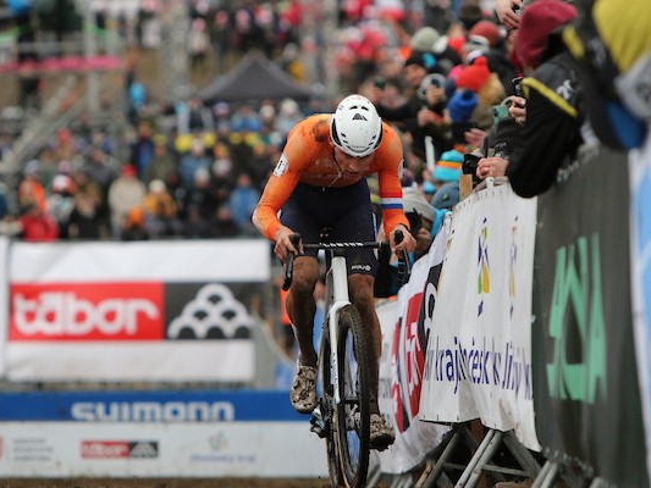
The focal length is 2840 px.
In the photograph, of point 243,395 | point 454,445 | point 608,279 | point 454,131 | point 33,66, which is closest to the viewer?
point 608,279

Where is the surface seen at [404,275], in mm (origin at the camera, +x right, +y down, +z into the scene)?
(472, 185, 16861)

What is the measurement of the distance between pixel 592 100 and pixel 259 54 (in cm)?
5897

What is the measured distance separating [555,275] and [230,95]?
4899 cm

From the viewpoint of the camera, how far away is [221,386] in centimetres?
3621

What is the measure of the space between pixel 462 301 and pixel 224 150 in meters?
35.9

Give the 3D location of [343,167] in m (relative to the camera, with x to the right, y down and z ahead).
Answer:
(0.11, -0.45, 16.62)

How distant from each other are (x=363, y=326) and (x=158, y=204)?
3095cm

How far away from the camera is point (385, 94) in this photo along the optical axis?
26604 mm

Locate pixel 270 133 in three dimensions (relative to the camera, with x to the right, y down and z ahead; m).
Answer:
(-1.04, -2.09, 53.63)

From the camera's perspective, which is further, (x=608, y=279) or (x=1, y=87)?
(x=1, y=87)

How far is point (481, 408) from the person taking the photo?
14569 mm

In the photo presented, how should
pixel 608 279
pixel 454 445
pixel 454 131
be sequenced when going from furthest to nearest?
1. pixel 454 131
2. pixel 454 445
3. pixel 608 279

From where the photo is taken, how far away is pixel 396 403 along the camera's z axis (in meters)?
20.6

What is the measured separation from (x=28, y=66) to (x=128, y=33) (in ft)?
52.6

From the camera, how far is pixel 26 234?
1802 inches

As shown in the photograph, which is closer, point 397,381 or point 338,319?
point 338,319

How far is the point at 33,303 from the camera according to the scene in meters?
36.2

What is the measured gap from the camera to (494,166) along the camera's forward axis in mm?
14615

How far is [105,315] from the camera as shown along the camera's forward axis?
36208 mm

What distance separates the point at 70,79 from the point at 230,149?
9.56m

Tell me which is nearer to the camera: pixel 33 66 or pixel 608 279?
pixel 608 279

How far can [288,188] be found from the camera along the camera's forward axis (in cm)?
1729
